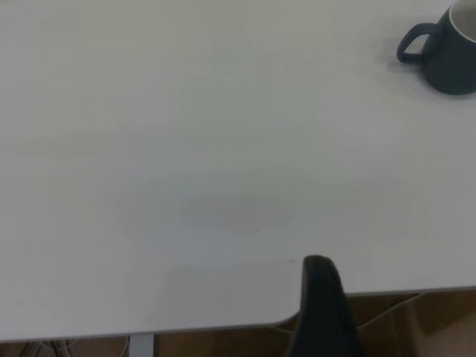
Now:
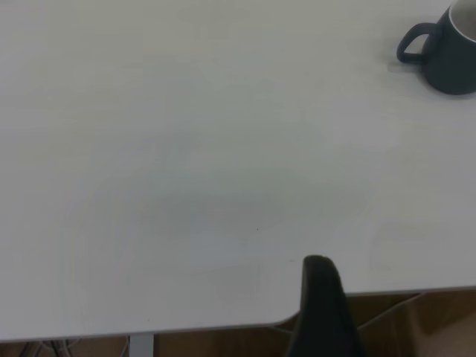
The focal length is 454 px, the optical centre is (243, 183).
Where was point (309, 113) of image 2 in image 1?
[309, 113]
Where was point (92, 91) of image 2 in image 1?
[92, 90]
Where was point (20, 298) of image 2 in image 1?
[20, 298]
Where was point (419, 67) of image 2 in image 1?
[419, 67]
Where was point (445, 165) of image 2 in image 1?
[446, 165]
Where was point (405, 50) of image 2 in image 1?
[405, 51]
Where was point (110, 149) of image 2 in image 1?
[110, 149]
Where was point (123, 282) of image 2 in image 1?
[123, 282]
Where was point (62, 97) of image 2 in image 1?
[62, 96]
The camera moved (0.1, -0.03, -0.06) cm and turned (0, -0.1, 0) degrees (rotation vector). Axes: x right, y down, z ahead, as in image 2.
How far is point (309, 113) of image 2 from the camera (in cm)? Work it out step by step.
Match in image 1: (309, 113)
Lens distortion: small
With the camera's turn undone = (309, 113) rotated by (0, 0.1, 0) degrees = (310, 113)
Shift in x = 310 - 309 = 1 px, too small to triangulate
Depth ≈ 55.6 cm
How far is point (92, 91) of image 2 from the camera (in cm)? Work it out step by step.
Match in image 1: (92, 90)
Lens distortion: small
With the camera's turn undone = (92, 90) rotated by (0, 0.1, 0) degrees = (93, 90)
Shift in x = 93 - 92 = 1 px, too small to triangulate
Depth ≈ 56.5 cm
